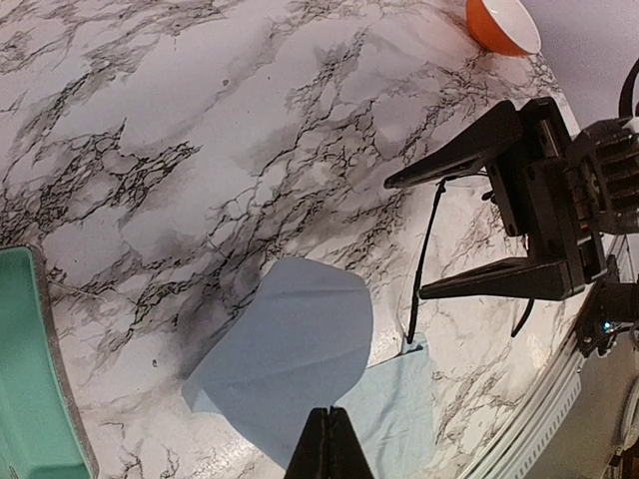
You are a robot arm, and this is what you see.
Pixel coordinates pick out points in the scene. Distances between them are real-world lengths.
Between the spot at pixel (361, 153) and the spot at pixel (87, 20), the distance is two hundred fifty-three millimetres.
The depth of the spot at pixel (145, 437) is one hundred seventy-eight millimetres.
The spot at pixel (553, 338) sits three hundred forty-nine millimetres from the camera.
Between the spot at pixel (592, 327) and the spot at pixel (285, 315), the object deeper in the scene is the spot at pixel (592, 327).
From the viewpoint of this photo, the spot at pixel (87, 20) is one hundred seventy-eight millimetres away.
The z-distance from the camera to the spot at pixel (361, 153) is two hundred fifty-eight millimetres.
